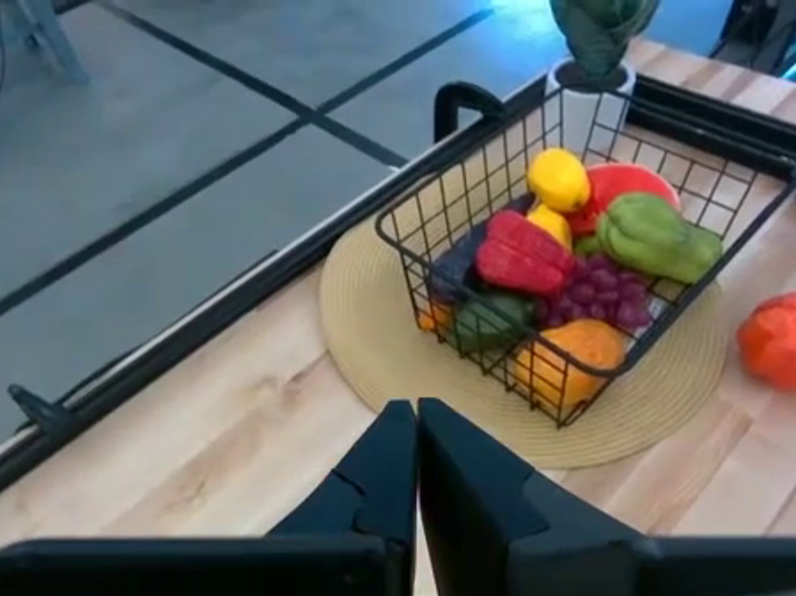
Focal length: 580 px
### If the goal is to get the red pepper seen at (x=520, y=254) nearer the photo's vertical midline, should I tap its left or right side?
Right.

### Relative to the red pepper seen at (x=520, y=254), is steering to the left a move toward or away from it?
Away from.

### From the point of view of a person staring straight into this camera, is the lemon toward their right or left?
Left.

